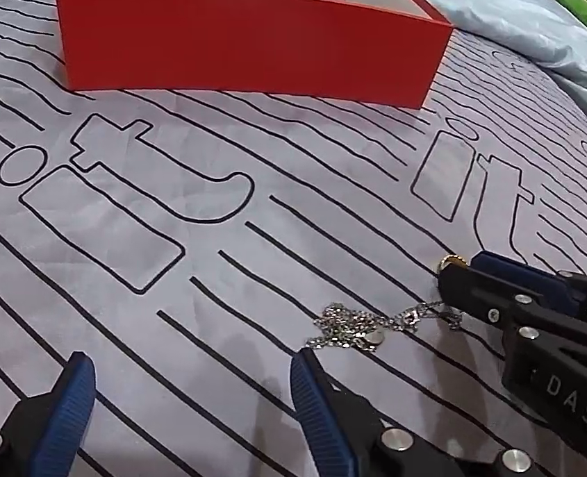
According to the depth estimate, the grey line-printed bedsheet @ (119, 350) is 5.3 inches from the camera.
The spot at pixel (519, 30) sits 16.8 inches from the camera.
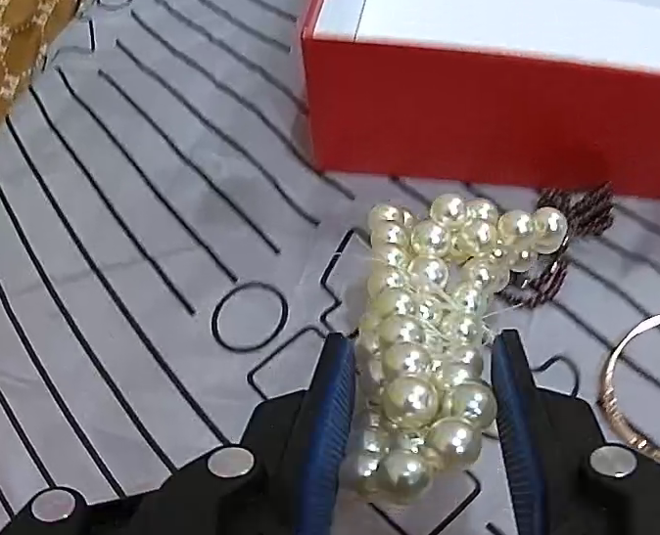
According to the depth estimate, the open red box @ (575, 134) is 7.7 inches from the camera.
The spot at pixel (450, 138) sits 8.3 inches from the camera.
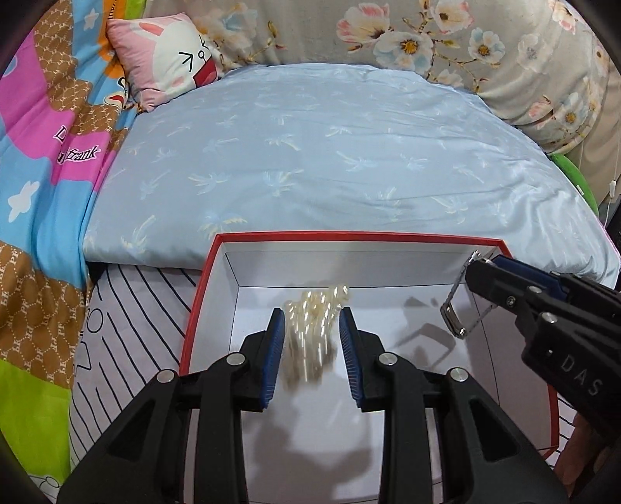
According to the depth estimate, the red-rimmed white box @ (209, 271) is 5.4 inches from the camera.
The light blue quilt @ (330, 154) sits 10.6 inches from the camera.
